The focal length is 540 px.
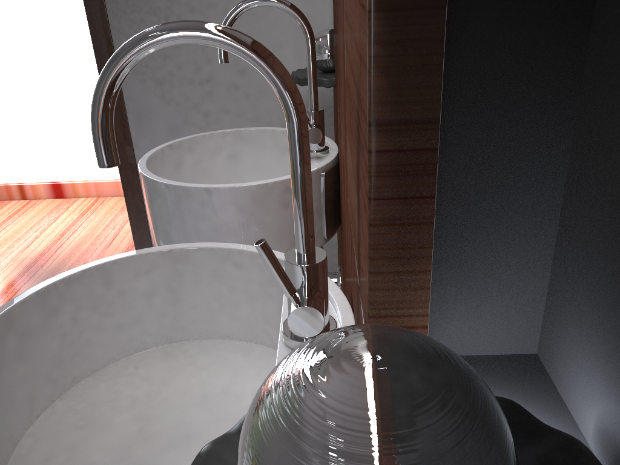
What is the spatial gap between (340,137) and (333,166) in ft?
0.51

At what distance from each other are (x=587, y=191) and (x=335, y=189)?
79 centimetres

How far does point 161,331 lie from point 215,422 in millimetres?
187

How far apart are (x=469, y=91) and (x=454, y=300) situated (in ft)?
0.44

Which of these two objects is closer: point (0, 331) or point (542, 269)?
point (542, 269)

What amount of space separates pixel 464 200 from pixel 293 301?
21cm

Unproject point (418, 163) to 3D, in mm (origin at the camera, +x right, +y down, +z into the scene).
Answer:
(62, -40, 309)

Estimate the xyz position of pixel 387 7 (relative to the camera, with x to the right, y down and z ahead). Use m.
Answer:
(0.04, -0.11, 0.27)

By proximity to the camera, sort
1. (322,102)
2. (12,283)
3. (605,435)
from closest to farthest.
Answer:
(605,435), (322,102), (12,283)

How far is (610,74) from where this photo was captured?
262 mm

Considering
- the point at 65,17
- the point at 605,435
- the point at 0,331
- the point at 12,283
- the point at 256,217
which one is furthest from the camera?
the point at 65,17

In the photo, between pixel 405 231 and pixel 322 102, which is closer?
pixel 405 231

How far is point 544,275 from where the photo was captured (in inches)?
13.5

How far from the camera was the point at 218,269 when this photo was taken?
0.74 m

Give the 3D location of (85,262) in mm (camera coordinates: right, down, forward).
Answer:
(-1080, 144, 2585)

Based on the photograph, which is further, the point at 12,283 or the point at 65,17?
the point at 65,17

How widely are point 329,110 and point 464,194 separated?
128 cm

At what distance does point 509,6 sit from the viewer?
0.28m

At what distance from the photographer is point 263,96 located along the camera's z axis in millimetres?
1543

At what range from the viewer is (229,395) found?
691mm

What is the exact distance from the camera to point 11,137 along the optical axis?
10.7 ft

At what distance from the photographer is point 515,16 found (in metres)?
0.28

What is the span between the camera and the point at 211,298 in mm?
767
